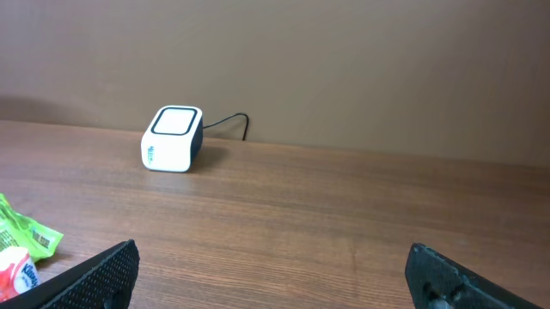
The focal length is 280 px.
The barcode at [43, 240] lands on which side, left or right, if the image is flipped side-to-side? right
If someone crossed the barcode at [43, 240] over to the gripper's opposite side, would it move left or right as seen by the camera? right
